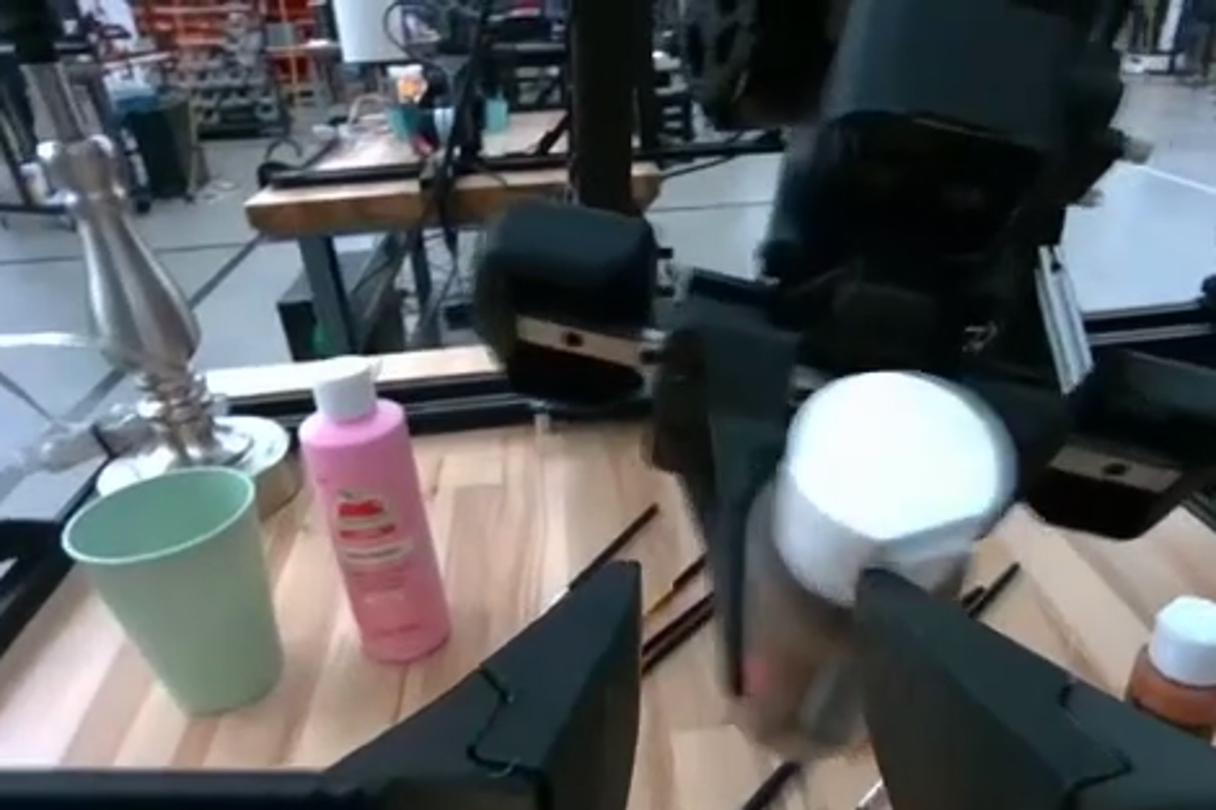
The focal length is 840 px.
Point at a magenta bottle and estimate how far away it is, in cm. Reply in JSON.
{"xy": [353, 436], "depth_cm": 39.0}
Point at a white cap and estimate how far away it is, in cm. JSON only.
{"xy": [893, 480], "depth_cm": 10.6}
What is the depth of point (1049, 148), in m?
0.164
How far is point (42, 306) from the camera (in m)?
3.660
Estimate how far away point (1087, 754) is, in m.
0.062
